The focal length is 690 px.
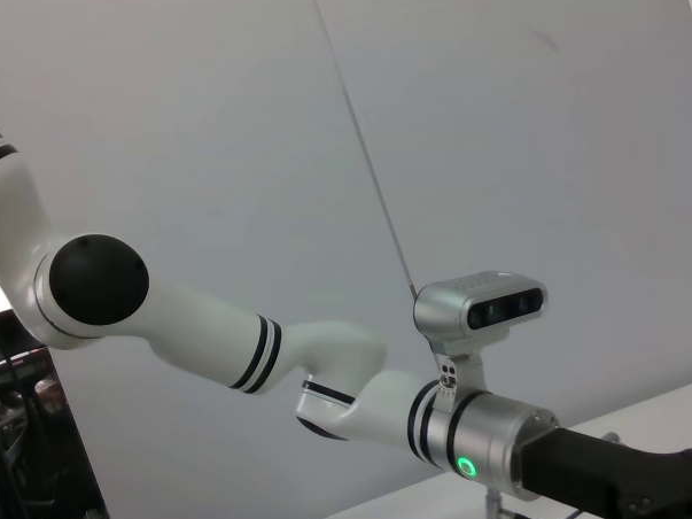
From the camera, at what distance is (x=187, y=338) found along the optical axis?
56.5 cm

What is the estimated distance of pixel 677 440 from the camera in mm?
819

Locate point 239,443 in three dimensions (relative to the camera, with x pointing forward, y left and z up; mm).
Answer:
(926, 142, -245)

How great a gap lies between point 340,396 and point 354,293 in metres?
0.314

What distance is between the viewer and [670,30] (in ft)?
3.079

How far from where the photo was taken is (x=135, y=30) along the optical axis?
888 millimetres

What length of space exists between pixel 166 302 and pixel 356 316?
1.338 feet

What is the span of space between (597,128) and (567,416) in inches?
15.58

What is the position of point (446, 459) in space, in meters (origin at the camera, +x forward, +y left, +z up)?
(0.556, -0.081, -0.160)

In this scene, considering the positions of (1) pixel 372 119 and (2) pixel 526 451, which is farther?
(1) pixel 372 119

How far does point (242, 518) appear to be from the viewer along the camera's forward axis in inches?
36.68

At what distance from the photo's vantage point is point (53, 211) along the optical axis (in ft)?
2.935

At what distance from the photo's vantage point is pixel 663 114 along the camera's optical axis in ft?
3.102

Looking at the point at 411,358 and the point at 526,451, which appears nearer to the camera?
the point at 526,451

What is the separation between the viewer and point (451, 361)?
0.555 m

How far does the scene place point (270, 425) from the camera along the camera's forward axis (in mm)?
928

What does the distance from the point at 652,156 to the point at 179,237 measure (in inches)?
25.31

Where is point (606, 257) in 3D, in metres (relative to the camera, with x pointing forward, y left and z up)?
(0.952, -0.356, 0.002)

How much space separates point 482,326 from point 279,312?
42.9 cm

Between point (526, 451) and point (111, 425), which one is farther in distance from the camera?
point (111, 425)

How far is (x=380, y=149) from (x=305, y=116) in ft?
0.351
